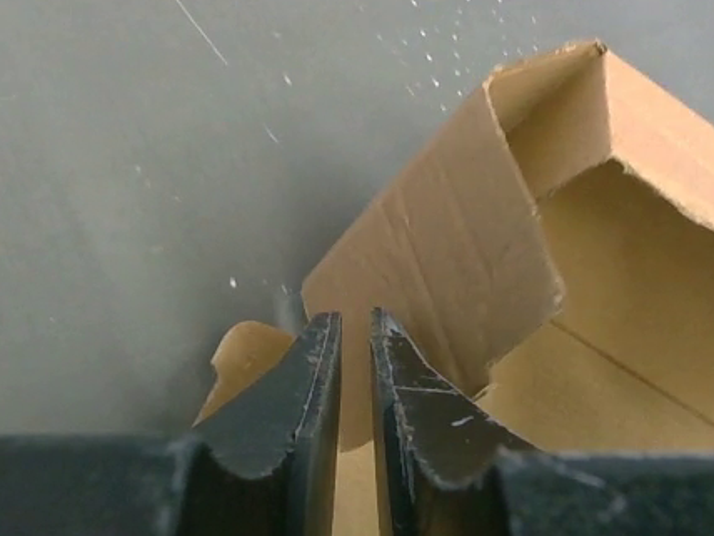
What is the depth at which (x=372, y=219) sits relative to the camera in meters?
0.163

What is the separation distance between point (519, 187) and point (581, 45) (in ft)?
0.171

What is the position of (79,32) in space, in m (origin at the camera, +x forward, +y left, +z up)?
(0.196, 0.086, 0.073)

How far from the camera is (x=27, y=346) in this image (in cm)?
16.2

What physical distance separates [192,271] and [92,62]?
0.072m

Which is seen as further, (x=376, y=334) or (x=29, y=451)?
(x=376, y=334)

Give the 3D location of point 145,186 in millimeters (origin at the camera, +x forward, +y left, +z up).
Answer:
(190, 62, 24)

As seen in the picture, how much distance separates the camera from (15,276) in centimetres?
16.6

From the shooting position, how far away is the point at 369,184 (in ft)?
0.738

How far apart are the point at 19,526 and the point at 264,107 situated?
0.197 metres

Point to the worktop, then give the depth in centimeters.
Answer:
(42, 126), 18.2 centimeters

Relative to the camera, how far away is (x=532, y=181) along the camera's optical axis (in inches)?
5.51

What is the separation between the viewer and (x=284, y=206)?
0.207m

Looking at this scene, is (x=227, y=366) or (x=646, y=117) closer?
(x=646, y=117)

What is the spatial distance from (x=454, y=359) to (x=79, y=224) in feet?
0.360

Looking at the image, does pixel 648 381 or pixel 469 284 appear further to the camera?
pixel 648 381

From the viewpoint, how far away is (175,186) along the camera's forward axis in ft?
0.635

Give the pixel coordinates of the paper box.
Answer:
[643,293]

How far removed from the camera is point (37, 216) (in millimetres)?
173
